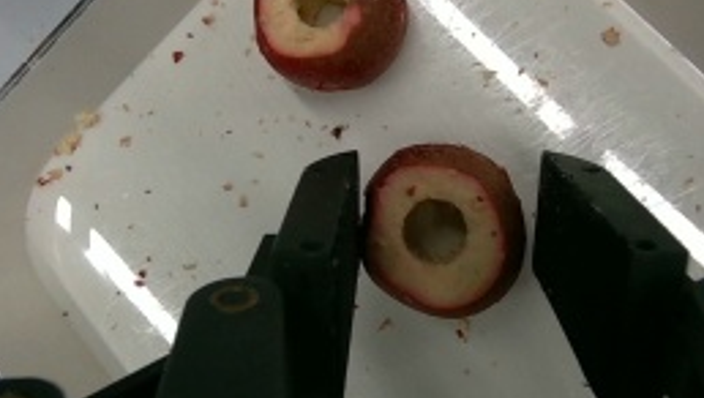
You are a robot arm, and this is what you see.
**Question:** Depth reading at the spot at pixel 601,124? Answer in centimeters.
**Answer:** roughly 11.0 cm

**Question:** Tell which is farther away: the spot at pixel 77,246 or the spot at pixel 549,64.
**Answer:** the spot at pixel 77,246

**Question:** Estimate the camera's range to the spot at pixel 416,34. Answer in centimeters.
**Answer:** roughly 12.0 cm

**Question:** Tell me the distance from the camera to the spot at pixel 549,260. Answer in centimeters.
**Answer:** roughly 8.9 cm

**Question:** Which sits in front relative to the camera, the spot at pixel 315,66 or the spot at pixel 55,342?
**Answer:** the spot at pixel 315,66

